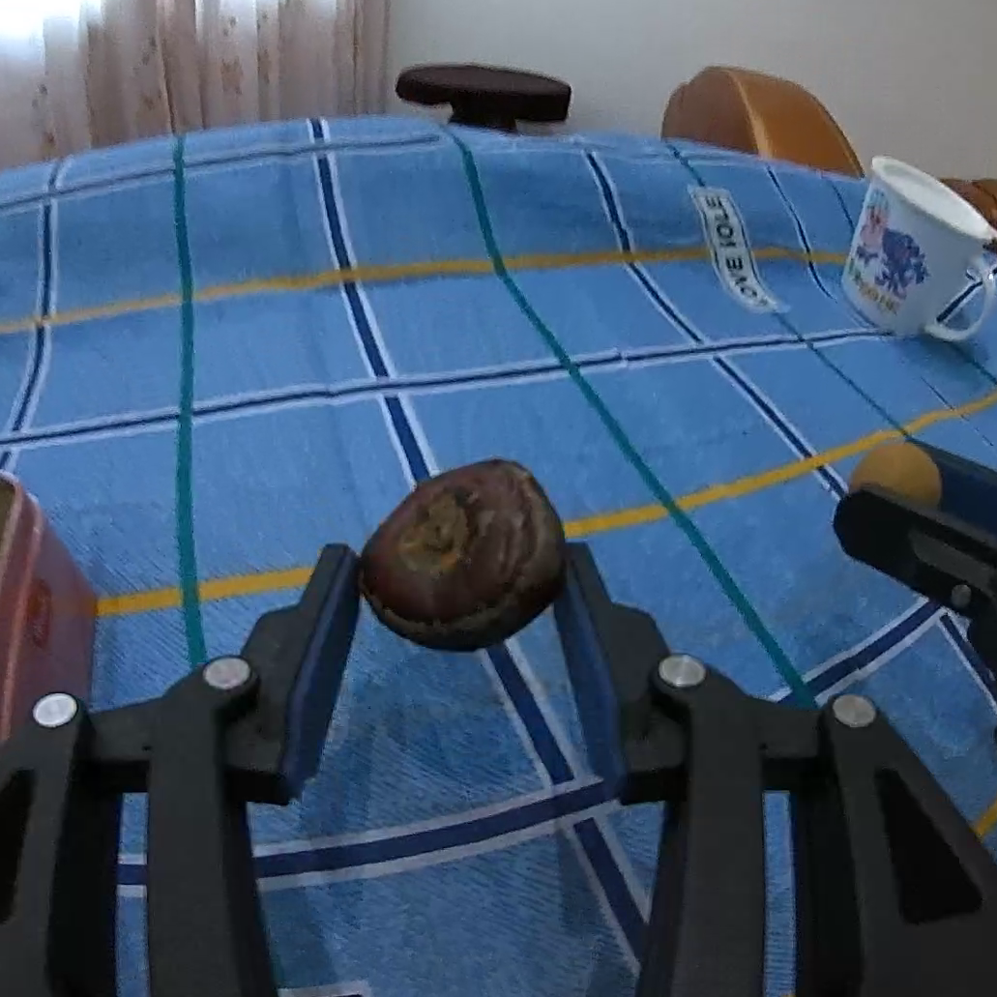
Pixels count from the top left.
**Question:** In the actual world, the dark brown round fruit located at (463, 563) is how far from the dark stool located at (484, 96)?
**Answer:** 193.1 cm.

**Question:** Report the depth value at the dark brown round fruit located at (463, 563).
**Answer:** 10.3 cm.

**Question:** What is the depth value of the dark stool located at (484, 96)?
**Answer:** 172.2 cm.

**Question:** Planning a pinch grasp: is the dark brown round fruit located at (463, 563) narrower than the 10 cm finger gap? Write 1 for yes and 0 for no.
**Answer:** 1

